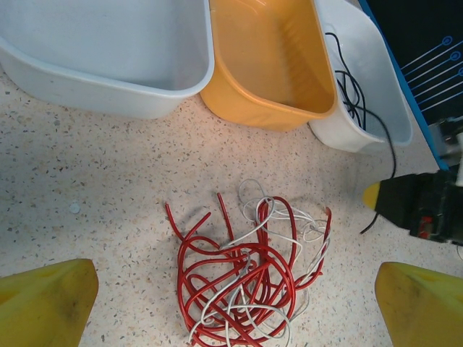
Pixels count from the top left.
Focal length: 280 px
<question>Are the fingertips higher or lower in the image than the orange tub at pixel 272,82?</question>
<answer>Lower.</answer>
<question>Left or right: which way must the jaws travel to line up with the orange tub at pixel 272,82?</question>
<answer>Right.</answer>
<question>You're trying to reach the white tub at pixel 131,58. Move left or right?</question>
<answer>Left.</answer>
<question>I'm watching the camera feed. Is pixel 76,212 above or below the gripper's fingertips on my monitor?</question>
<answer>Above.</answer>
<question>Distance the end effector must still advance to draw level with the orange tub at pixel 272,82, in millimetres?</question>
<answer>322 mm.</answer>
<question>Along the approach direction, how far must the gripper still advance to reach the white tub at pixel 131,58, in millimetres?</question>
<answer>228 mm.</answer>
